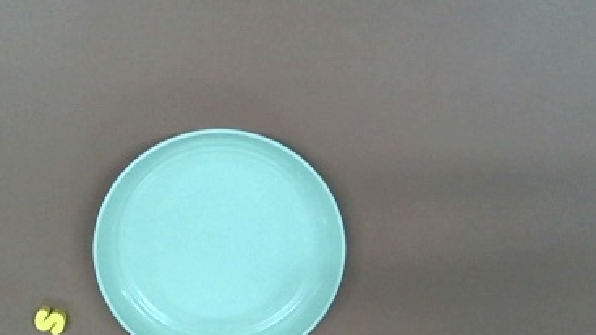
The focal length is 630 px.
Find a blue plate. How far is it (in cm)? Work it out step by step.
Pixel: (221, 232)
Endpoints: (94, 249), (344, 249)
Apparent size = 344 - 94 = 250 px
True size: about 19.6 cm
Distance = focal length * true size / apparent size = 630 * 19.6 / 250 = 49.4 cm
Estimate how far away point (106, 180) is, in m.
0.50
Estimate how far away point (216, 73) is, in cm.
48.3
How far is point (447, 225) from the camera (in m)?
0.52
